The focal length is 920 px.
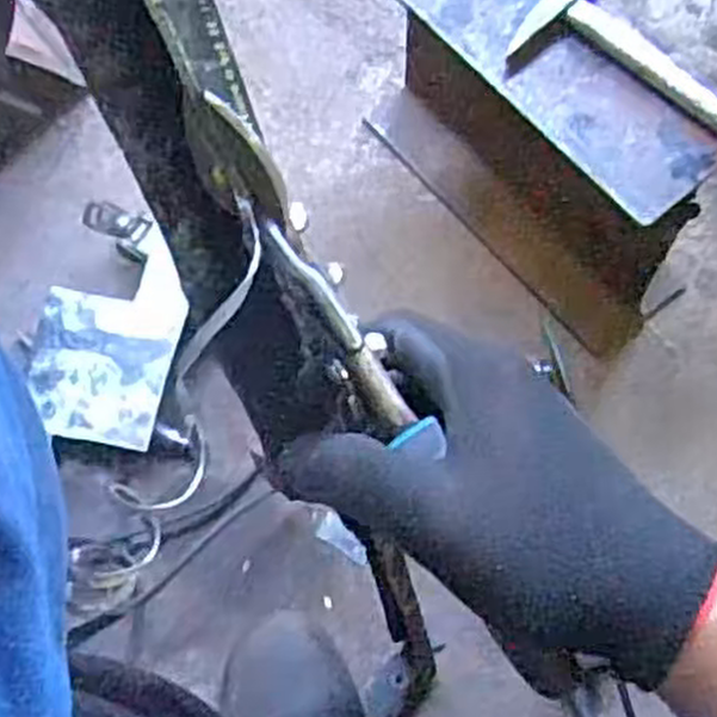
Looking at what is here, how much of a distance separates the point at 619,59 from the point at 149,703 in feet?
1.77

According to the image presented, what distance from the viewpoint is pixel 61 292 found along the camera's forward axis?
86.9 centimetres

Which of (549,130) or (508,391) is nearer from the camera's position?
(508,391)

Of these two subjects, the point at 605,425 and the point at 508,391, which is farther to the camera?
the point at 605,425

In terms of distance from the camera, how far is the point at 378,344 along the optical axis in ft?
1.05

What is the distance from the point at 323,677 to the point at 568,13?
0.55 meters

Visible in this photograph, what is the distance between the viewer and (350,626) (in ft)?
2.61

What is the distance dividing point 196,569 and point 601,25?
0.56 meters

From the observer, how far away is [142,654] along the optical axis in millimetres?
804

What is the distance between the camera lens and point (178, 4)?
10.30 inches

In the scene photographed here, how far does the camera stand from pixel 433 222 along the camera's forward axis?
92.4 centimetres

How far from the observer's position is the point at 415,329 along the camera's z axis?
0.35 metres

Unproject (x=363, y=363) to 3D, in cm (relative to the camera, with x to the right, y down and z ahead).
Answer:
(0.2, 0.1, 31.2)

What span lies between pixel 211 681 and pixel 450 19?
57.4 centimetres

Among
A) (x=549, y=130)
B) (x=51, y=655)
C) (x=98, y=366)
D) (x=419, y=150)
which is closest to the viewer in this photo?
(x=51, y=655)

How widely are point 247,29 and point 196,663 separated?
0.65 meters

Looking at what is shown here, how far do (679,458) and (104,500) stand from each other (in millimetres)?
523

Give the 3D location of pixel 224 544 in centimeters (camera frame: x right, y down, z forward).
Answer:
(-11.3, 15.8, 82.5)

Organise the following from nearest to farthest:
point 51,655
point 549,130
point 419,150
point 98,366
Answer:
point 51,655, point 549,130, point 98,366, point 419,150

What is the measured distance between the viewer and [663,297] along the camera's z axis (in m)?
0.90

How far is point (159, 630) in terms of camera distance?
80.7cm

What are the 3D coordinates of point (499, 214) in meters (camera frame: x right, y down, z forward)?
(0.144, -0.148, 0.918)
